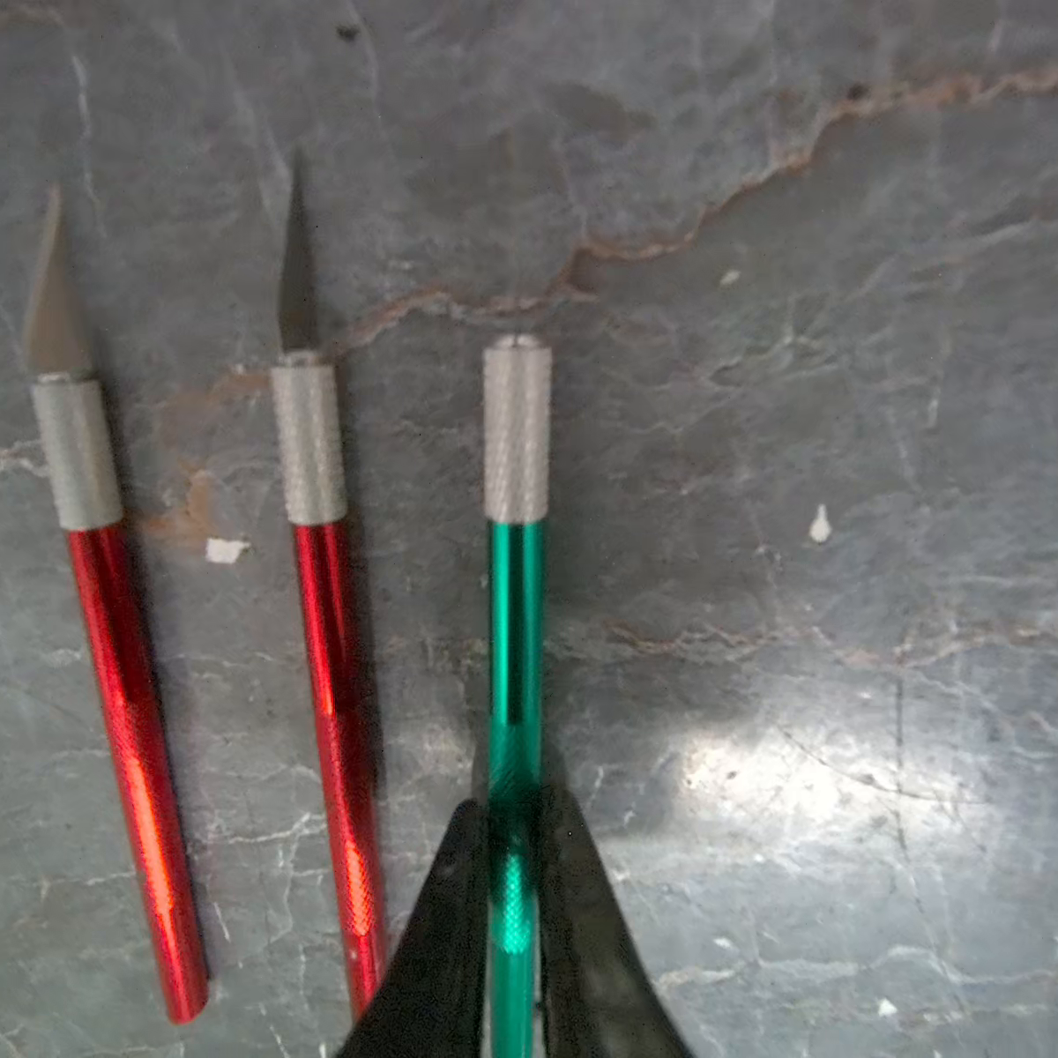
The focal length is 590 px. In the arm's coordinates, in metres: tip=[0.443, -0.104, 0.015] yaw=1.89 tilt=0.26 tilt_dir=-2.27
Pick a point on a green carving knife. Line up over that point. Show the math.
Green carving knife: pixel (516, 622)
Where the gripper would land: (514, 842)
Error right in the image ≈ 0.001 m
Error up in the image ≈ 0.039 m
Image right, in the arm's axes = (cos(yaw), sin(yaw)) = (cos(1.89), sin(1.89)) = (-0.314, 0.949)
Image up, in the arm's axes = (-sin(yaw), cos(yaw)) = (-0.949, -0.314)
Move = error right * image right + error up * image up = 0.001 * (-0.314, 0.949) + 0.039 * (-0.949, -0.314) = (-0.037, -0.011) m
New position = tip + move = (0.443, -0.104) + (-0.037, -0.011) = (0.406, -0.115) m
Length of the move = sqrt((-0.037)^2 + (-0.011)^2) = 0.039 m
Lined up to begin with (within 0.02 m)? 0.039 >= 0.02, so no
